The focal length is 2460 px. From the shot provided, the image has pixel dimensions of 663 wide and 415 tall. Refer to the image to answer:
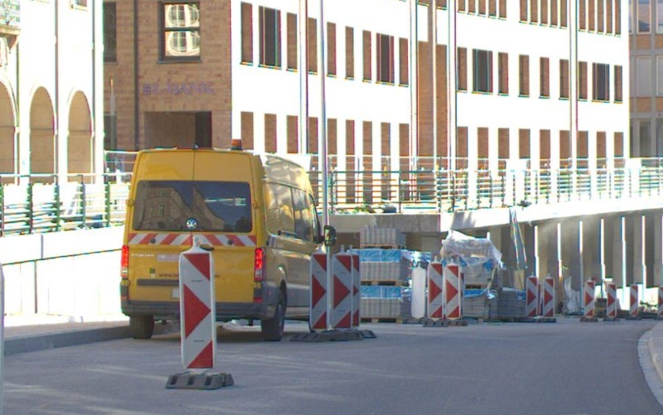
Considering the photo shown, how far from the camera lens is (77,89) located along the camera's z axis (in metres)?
68.6

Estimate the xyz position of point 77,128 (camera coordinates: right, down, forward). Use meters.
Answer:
(-7.06, -2.17, 68.84)

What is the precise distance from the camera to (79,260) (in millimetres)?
52443

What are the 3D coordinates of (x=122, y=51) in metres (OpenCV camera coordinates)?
(-6.12, -4.55, 72.53)

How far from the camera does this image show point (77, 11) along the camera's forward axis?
68.7 meters

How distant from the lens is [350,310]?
32.8 m

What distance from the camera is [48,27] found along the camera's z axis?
66.0m

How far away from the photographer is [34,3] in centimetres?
6430

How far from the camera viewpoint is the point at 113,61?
236 ft

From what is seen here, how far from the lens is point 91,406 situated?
1878 centimetres

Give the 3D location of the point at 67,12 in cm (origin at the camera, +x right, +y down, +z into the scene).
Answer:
(-725, -531, 6791)

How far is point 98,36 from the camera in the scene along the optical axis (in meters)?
70.6
